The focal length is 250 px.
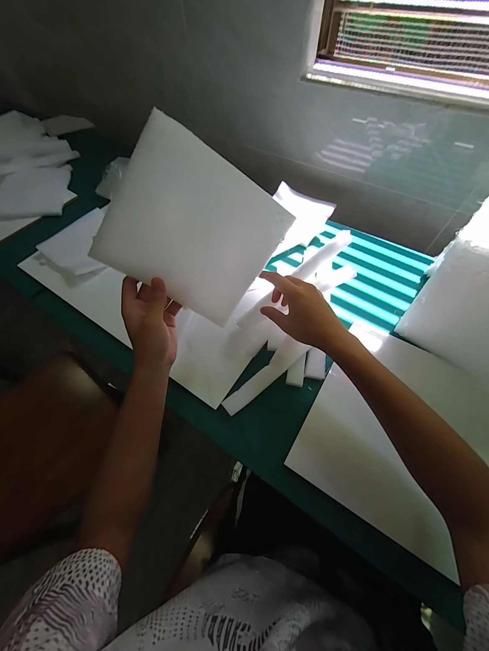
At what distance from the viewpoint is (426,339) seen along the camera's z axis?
0.432m

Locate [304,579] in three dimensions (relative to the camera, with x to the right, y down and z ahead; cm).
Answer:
(8.7, 37.1, 36.2)

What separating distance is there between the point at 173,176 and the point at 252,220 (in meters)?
0.096

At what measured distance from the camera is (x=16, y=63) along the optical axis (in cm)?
119.1

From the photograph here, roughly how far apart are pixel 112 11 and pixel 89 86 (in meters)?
0.341

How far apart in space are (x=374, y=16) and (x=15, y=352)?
199.2 cm

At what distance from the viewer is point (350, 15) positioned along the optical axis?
599 millimetres

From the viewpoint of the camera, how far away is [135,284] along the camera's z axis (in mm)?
328

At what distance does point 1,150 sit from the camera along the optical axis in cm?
72.5

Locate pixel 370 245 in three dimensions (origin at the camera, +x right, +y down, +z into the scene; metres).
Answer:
(0.310, -0.196, 0.607)

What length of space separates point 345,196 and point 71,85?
1.673 meters

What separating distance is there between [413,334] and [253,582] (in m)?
0.454

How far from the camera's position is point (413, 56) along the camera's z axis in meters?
0.613

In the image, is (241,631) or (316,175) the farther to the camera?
(316,175)

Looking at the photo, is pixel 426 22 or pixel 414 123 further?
pixel 414 123

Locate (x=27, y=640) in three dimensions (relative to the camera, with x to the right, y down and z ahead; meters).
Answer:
(-0.173, 0.252, 0.198)

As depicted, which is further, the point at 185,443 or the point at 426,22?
the point at 185,443

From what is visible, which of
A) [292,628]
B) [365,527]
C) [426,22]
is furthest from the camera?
[426,22]

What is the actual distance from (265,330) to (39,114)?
1845 mm

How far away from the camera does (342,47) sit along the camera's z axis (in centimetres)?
64.4

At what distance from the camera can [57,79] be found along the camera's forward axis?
131.3 cm

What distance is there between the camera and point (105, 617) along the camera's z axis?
0.236 metres

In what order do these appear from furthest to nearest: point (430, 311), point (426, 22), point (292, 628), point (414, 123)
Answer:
1. point (414, 123)
2. point (426, 22)
3. point (430, 311)
4. point (292, 628)
